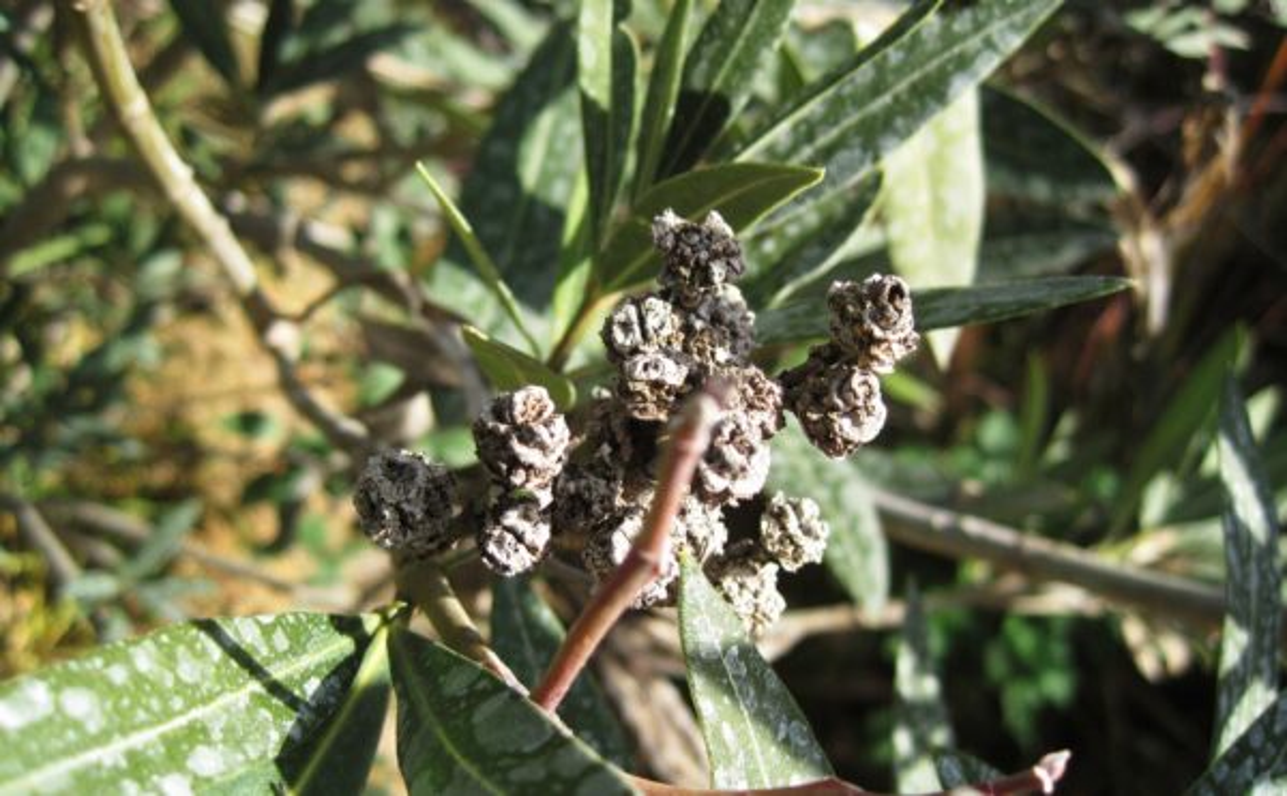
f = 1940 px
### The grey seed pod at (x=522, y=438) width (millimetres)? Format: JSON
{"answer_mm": 12}

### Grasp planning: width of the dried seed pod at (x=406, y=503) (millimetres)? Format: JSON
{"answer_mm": 13}

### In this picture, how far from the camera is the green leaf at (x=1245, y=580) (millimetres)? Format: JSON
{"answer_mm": 304}

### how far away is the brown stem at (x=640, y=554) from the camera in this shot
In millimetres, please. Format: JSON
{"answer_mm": 194}

